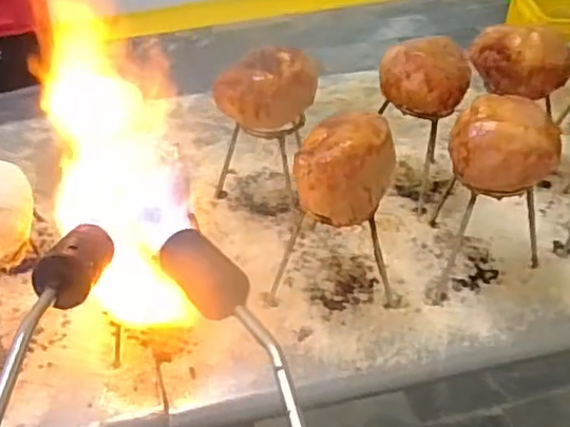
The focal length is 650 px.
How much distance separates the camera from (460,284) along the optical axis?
895 mm

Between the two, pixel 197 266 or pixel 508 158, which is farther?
pixel 508 158

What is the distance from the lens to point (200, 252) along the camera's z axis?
0.611 metres

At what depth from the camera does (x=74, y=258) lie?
1.767 ft

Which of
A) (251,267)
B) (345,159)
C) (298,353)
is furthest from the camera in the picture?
(251,267)

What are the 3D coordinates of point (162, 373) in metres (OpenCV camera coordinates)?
(-0.146, 0.189, 0.770)

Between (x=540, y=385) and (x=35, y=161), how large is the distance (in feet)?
4.035

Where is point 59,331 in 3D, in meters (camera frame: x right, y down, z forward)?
(-0.284, 0.149, 0.812)

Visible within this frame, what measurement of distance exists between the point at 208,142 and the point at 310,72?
0.336 meters

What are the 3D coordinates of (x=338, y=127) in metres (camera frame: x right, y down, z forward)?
(0.059, -0.097, 0.733)

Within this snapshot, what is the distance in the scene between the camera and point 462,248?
946 millimetres

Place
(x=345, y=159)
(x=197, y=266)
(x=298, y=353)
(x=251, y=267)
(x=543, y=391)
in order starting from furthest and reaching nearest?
(x=543, y=391), (x=251, y=267), (x=298, y=353), (x=345, y=159), (x=197, y=266)

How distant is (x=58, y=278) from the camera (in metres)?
0.523

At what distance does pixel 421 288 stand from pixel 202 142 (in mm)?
472

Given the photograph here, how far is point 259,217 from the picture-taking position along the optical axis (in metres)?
0.971

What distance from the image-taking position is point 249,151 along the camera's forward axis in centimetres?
113.6

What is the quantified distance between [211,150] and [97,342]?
17.70 inches

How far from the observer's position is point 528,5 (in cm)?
241.1

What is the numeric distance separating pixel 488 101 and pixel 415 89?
0.110 meters

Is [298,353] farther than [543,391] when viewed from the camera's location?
No

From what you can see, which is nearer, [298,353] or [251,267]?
[298,353]

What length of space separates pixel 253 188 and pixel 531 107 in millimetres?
434

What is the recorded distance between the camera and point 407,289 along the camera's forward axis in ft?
2.880
